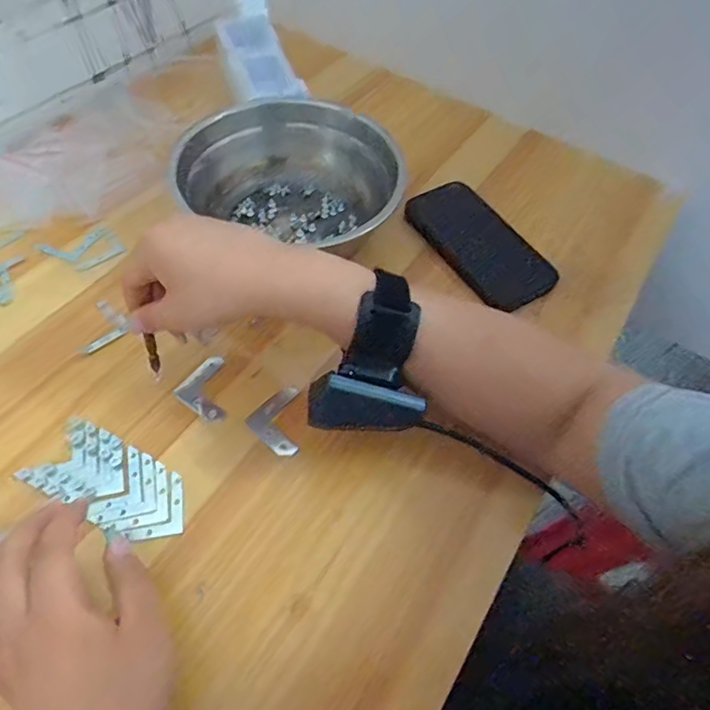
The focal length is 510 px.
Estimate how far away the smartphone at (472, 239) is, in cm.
46.4
